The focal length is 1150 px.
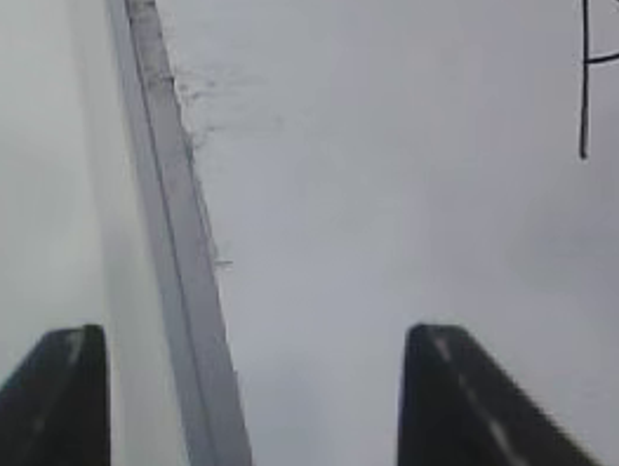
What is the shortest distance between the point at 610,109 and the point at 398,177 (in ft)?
0.254

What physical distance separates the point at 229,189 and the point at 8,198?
0.072m

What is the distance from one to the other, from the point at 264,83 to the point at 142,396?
12.1 cm

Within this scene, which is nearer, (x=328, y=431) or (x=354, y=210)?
(x=328, y=431)

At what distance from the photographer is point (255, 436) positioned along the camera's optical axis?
0.330m

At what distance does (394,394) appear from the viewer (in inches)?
13.29

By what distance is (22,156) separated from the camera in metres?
0.382

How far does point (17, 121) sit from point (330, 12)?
0.119m

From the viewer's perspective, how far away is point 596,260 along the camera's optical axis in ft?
1.188

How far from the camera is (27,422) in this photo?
96mm

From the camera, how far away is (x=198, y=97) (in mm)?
395

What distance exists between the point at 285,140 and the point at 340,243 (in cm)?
4.4

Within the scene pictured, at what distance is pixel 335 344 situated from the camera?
34.5 centimetres

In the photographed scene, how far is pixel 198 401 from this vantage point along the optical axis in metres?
0.334

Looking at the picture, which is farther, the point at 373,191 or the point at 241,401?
the point at 373,191

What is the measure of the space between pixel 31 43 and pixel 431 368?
0.330m

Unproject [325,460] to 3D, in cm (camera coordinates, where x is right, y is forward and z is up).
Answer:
(0.4, 32.7, -6.1)

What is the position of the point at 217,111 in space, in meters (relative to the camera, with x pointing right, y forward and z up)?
(-0.031, 0.392, 0.041)

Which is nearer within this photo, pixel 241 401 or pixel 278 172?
pixel 241 401

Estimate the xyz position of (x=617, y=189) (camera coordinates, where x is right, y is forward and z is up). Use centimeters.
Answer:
(9.8, 37.7, 1.4)

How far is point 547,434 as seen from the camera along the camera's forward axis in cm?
9.8
